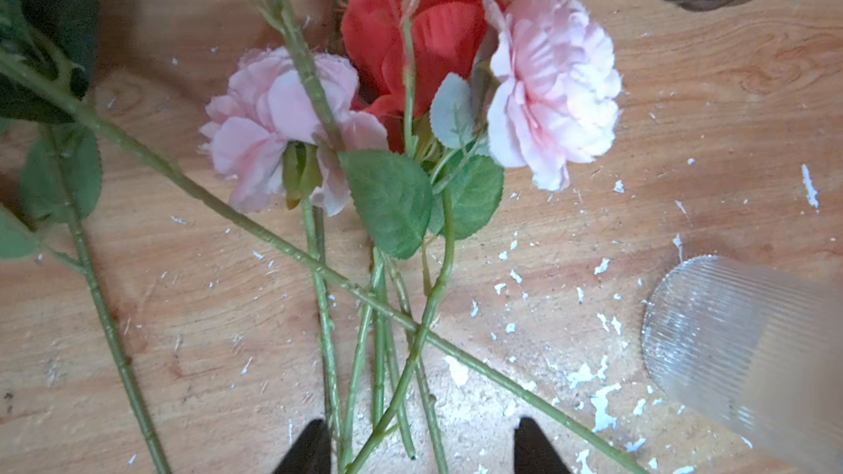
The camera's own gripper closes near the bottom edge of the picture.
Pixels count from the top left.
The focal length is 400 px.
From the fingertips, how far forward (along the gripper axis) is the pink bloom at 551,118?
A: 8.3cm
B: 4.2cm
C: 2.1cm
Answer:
A
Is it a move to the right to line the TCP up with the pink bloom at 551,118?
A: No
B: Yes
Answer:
B
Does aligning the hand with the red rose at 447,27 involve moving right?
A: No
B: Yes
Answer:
B
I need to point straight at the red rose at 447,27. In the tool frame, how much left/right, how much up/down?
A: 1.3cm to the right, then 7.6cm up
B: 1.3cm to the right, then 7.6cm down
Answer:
A
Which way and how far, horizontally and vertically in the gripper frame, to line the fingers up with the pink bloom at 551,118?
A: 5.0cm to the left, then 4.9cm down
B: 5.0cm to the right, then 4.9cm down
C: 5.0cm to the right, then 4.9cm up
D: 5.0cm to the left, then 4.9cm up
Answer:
C
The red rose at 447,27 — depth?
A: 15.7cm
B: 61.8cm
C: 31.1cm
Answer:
A
